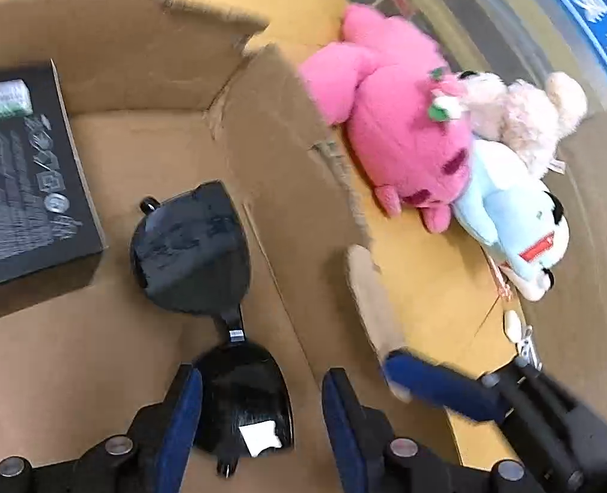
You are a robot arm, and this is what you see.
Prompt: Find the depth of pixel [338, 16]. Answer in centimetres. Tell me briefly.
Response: The distance from the camera to pixel [338, 16] is 50.2 centimetres.

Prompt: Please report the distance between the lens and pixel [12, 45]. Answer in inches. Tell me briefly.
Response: Pixel [12, 45] appears at a camera distance of 4.1 inches.

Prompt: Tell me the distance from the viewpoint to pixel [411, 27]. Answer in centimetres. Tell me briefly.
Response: The camera is separated from pixel [411, 27] by 38.4 centimetres.

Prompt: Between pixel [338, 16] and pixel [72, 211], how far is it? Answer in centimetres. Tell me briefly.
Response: In the real scene, pixel [72, 211] and pixel [338, 16] are separated by 54.5 centimetres, point to point.

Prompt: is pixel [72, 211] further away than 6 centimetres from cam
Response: Yes

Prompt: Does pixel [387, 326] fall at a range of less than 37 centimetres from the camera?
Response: Yes

